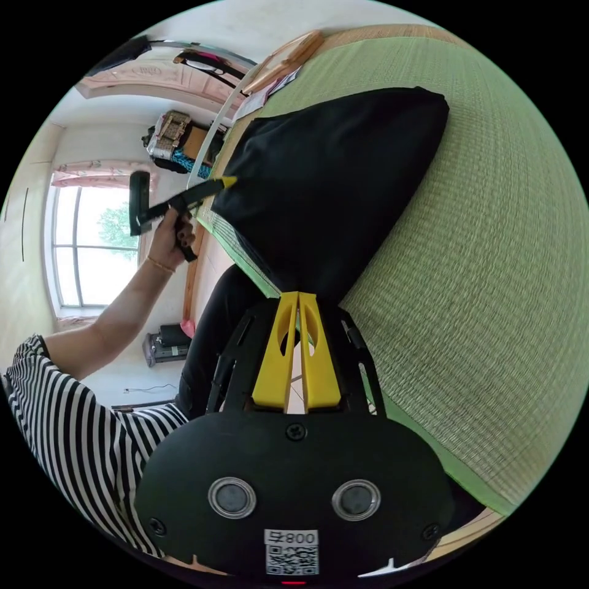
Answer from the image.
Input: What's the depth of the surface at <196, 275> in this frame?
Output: ~304.5 cm
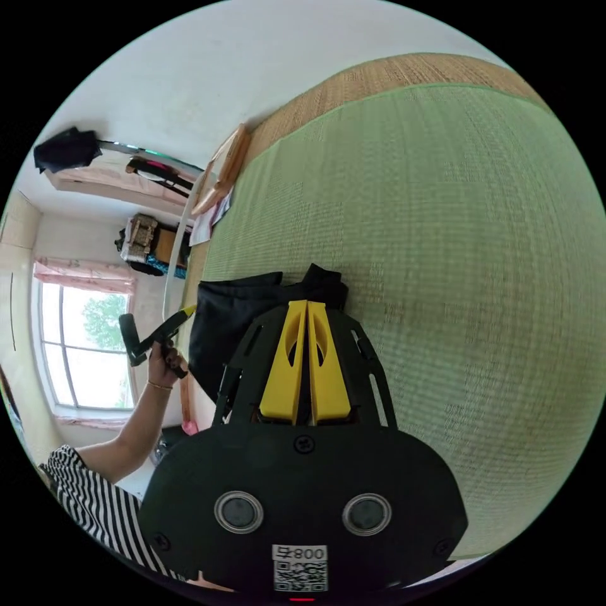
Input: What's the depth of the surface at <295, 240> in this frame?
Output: ~29.7 cm
